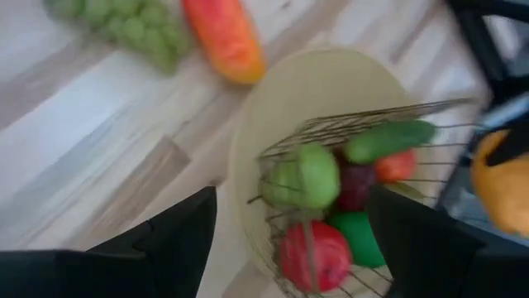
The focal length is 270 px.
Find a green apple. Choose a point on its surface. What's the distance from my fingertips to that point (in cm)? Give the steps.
Where the fingertips would meet: pixel (291, 198), depth ≈ 11.0 cm
Green apple: pixel (300, 185), depth ≈ 29.0 cm
Forward = object depth - fingertip depth = 29.0 - 11.0 = 18.0 cm
Right of the fingertips ≈ 2.6 cm
Down from the fingertips ≈ 1.6 cm
Straight-line distance = √(forward² + right² + down²) = √(18.0² + 2.6² + 1.6²) = 18.3 cm
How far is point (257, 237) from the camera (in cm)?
32.7
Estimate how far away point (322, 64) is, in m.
0.381
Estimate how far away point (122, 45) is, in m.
0.263
